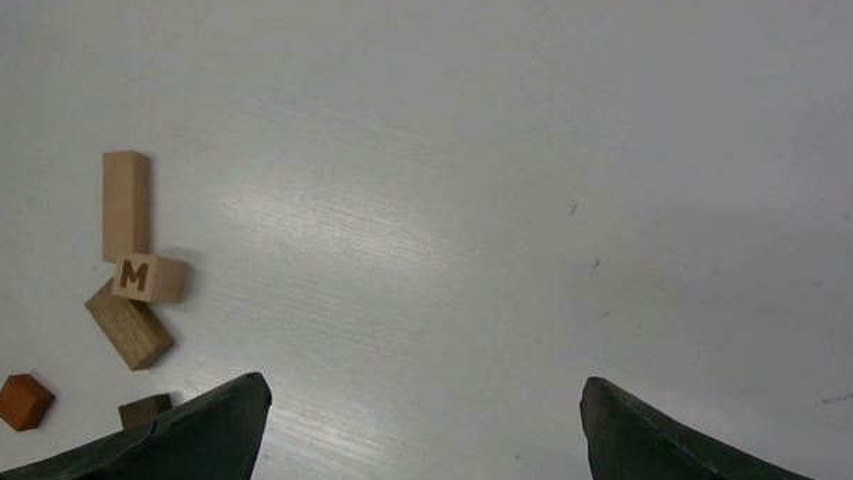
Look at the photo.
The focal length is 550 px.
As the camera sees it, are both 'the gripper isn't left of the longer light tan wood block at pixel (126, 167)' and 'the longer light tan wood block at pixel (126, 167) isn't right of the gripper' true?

Yes

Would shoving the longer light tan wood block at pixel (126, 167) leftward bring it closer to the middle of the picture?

No

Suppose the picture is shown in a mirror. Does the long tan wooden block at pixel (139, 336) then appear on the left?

No

